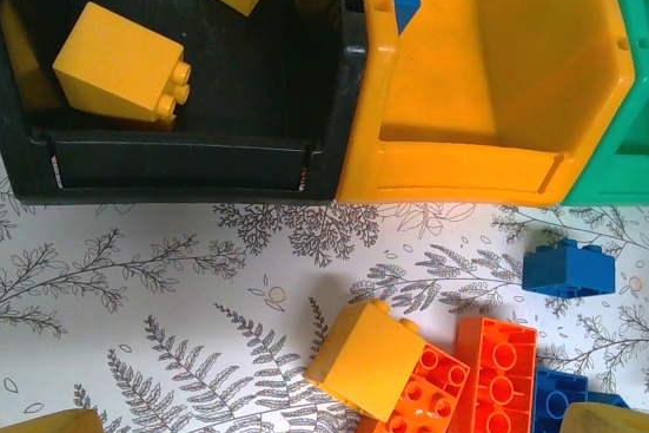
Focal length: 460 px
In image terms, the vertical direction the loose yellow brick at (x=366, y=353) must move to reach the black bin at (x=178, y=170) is up.
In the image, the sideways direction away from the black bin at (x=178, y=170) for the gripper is right.
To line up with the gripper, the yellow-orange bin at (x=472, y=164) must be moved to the left in this image.
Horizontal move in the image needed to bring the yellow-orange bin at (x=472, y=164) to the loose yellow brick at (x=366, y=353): left.
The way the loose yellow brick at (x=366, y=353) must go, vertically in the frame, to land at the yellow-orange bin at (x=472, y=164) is up.
